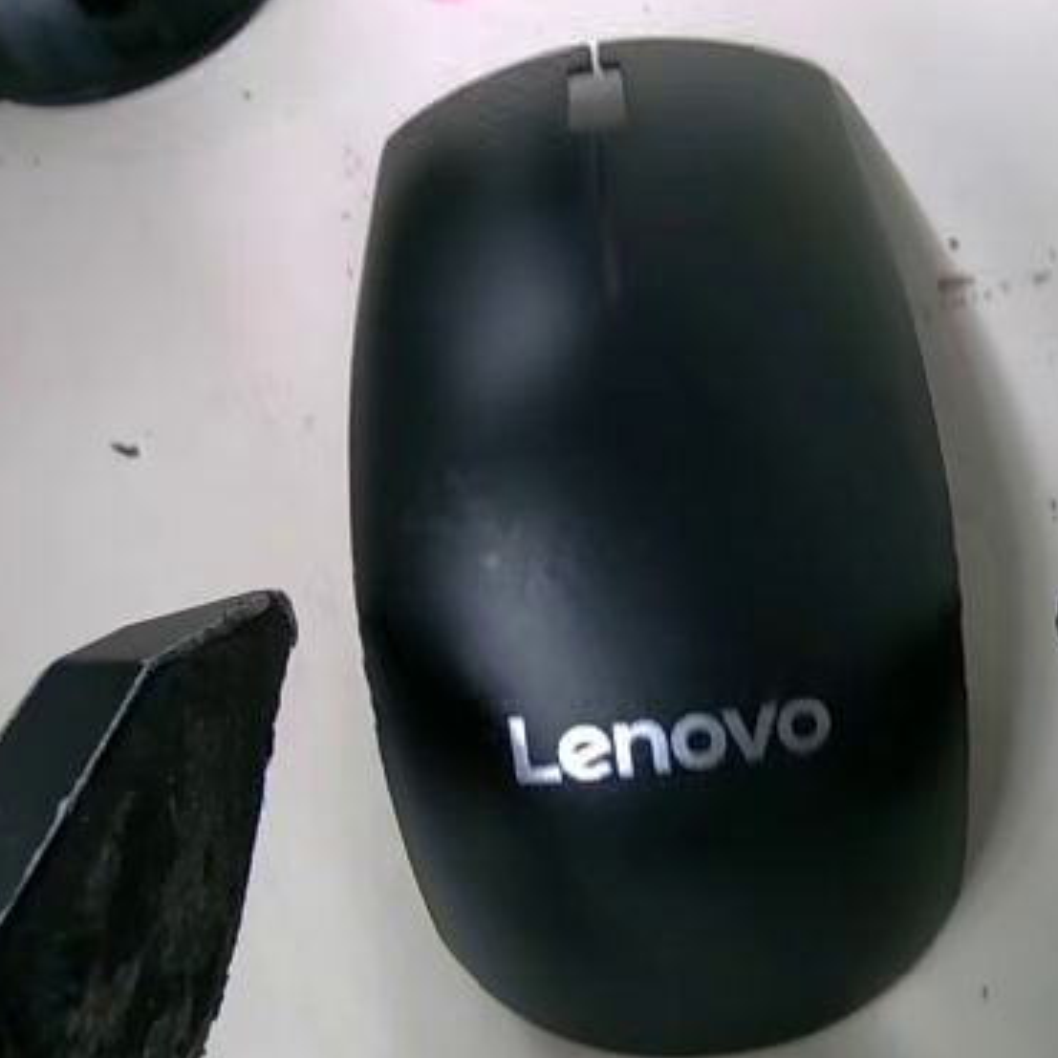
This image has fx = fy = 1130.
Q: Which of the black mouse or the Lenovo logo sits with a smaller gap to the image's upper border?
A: the black mouse
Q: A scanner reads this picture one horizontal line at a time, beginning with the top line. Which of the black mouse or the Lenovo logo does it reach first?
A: the black mouse
